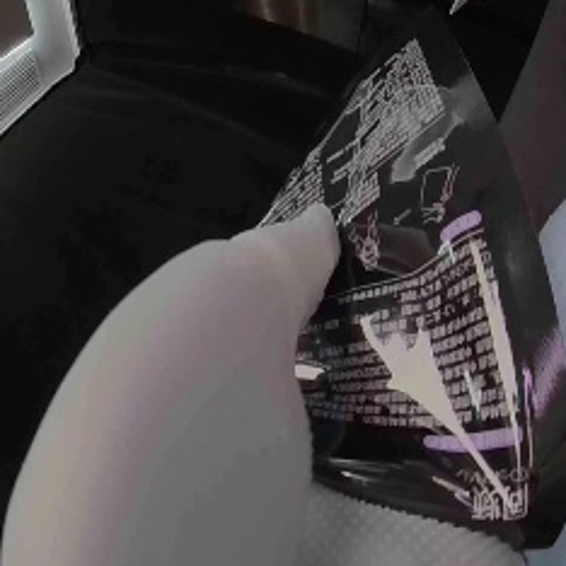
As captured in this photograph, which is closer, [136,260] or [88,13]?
[136,260]

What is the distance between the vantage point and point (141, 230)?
836 millimetres

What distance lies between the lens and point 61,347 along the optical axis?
0.64 m

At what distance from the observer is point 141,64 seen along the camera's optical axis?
48.97 inches

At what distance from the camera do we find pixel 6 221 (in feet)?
2.58

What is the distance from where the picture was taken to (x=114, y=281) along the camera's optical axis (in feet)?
2.45

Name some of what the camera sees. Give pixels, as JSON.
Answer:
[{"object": "packet", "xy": [426, 313]}]

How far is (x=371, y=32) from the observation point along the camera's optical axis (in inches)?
39.95

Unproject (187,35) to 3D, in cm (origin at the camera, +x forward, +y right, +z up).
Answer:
(115.0, -36.0, 80.5)

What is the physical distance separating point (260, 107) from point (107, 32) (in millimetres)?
772

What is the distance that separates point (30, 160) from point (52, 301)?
567 mm

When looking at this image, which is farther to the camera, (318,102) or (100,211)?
(318,102)

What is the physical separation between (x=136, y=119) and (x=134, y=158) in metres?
0.20

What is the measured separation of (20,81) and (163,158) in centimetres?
76.6

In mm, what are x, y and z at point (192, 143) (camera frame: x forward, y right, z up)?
(1048, -298, 381)

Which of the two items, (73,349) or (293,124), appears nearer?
(73,349)

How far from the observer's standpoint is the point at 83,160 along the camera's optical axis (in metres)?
0.95

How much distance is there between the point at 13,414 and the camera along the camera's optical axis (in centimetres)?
53.7
